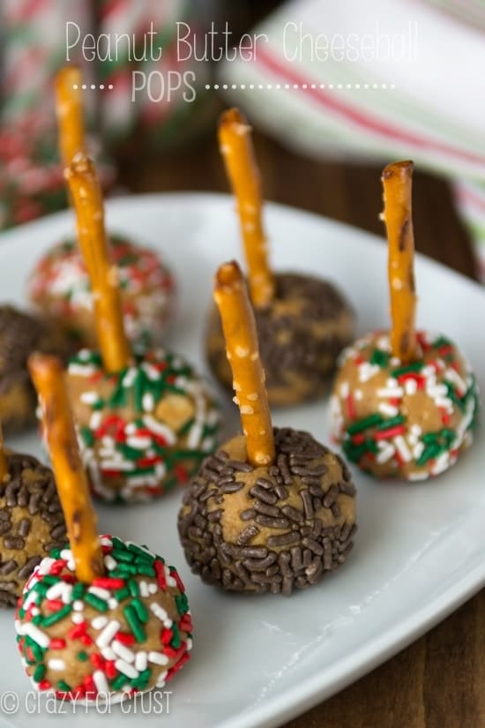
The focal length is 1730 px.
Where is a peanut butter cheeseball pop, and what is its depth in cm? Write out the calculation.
Position in the image: (94, 588)
Edge pixels: (39, 355), (118, 699)
Span in pixels = sqrt((118 - 39)^2 + (699 - 355)^2) = 353 px
Physical span: about 6.7 cm
Depth = focal length * physical span / span in pixels = 1730 * 6.7 / 353 = 32.8 cm
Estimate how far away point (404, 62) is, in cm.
44.2
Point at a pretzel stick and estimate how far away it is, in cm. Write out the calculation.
Position in the image: (67, 466)
Edge pixels: (42, 355), (92, 581)
Span in pixels = sqrt((92 - 42)^2 + (581 - 355)^2) = 231 px
Physical span: about 4.2 cm
Depth = focal length * physical span / span in pixels = 1730 * 4.2 / 231 = 31.5 cm
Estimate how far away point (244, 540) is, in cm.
34.5
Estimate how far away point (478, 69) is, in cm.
42.4
